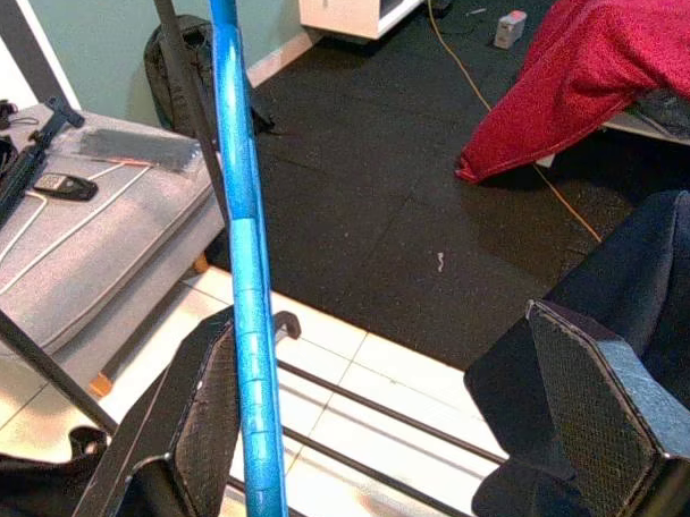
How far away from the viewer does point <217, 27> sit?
10.8 cm
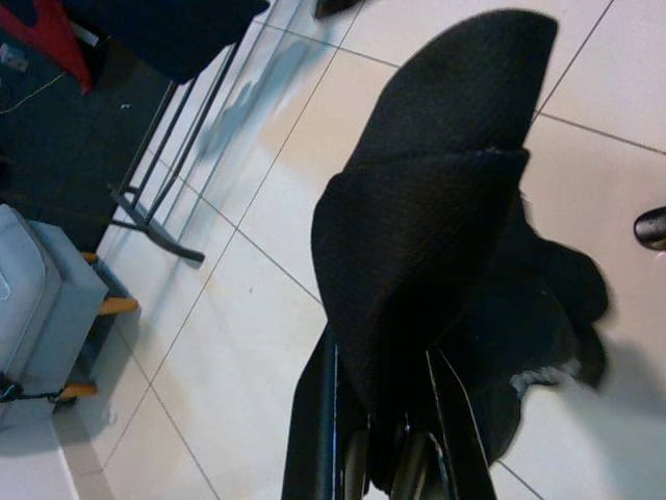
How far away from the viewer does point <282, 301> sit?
98.9 cm
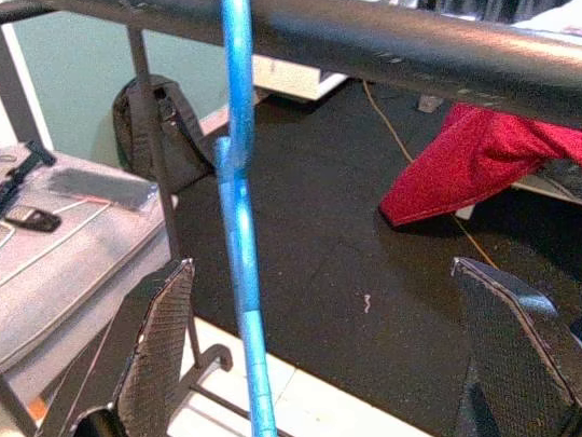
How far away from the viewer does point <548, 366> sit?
7.3 cm
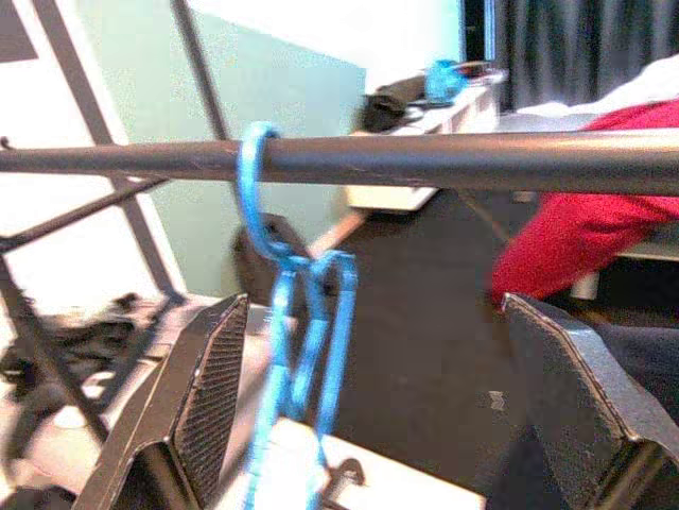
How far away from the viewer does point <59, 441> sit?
79.8 cm
